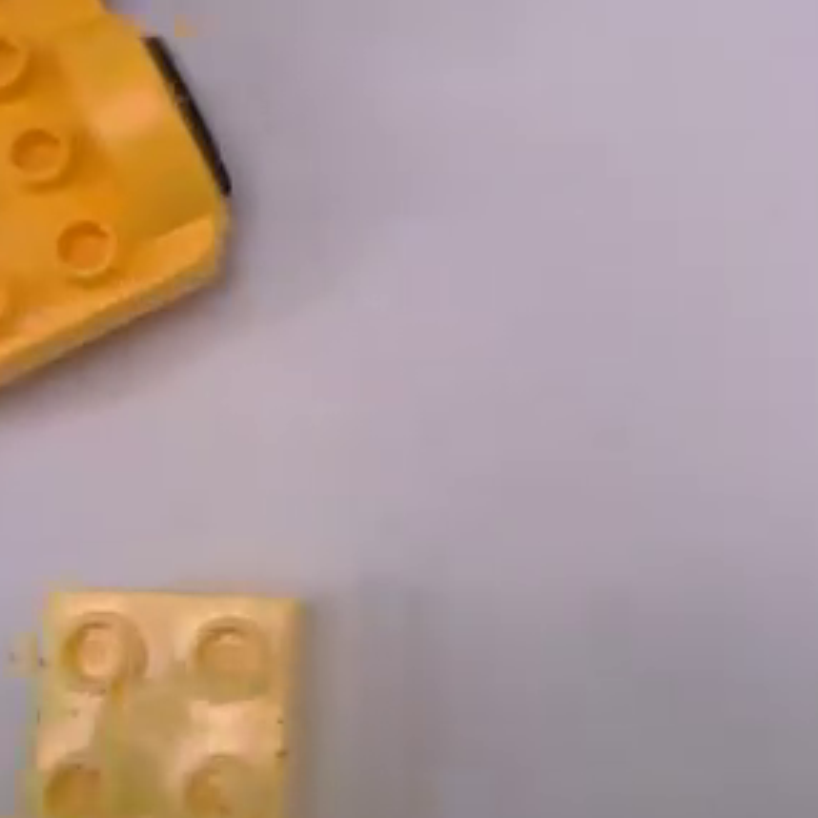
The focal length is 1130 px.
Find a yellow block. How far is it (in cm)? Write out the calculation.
Location: (158, 765)
Edges: (30, 766), (292, 780)
Apparent size = √((292 − 30)² + (780 − 766)²) = 262 px
True size ≈ 3.1 cm
Depth = focal length × true size / apparent size = 1130 × 3.1 / 262 = 13.4 cm
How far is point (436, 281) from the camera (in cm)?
17.7
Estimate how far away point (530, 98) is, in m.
0.188
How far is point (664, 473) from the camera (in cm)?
17.0
